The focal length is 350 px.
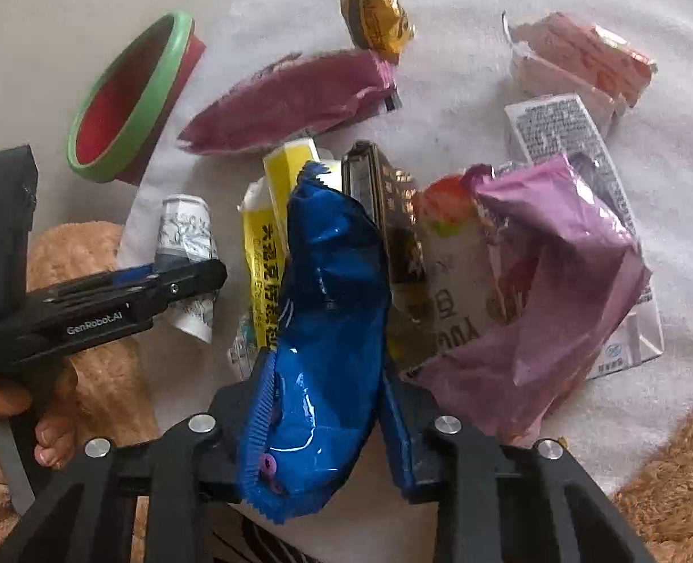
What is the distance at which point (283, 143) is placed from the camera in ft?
0.630

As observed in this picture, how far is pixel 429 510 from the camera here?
0.507 feet

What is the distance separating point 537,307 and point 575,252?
2.1cm

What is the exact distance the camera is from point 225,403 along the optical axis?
0.088m

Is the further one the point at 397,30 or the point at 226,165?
the point at 226,165

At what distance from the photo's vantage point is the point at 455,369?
0.385 feet

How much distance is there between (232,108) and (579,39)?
0.216 m

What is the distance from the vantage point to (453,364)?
118 millimetres

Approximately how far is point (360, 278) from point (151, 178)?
27.5 centimetres

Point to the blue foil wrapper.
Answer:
(334, 299)

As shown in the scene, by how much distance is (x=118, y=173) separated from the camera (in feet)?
1.045

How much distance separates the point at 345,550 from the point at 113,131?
588mm

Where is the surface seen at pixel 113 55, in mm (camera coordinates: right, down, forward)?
(-403, -400, 417)

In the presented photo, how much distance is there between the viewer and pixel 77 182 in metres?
0.479

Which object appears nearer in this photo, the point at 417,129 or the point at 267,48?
the point at 417,129

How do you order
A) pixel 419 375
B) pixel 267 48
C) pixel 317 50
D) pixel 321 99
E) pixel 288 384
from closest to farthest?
pixel 288 384, pixel 419 375, pixel 321 99, pixel 317 50, pixel 267 48

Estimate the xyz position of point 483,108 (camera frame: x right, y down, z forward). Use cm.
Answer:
(8.2, -10.0, 17.7)

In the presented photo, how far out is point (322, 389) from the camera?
10.6 cm
